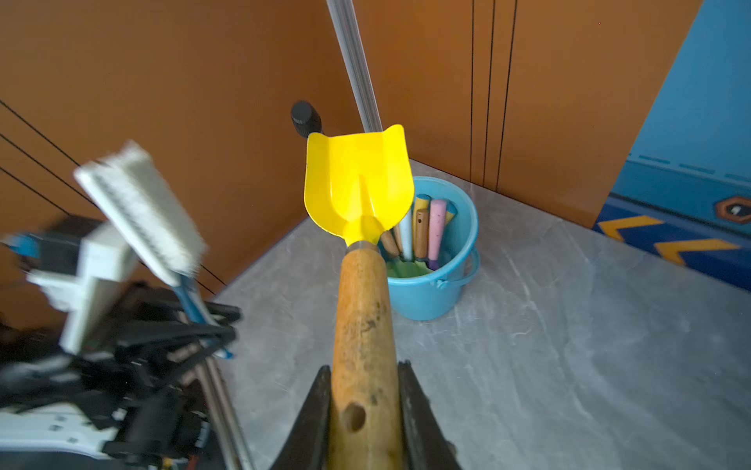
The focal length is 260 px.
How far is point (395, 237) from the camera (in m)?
0.510
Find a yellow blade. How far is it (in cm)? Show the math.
Pixel: (358, 173)
Opposite edges: (304, 192), (413, 181)
Apparent size = sqrt((413 - 304)**2 + (192 - 181)**2) = 110 px
Actual size ~ 5.9 cm
Distance from the camera = focal length * actual size / apparent size = 260 * 5.9 / 110 = 13.9 cm
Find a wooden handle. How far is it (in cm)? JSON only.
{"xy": [366, 412], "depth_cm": 6.7}
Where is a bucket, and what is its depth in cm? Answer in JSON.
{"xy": [426, 296], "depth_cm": 40.7}
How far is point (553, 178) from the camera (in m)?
0.532
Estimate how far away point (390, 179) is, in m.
0.148
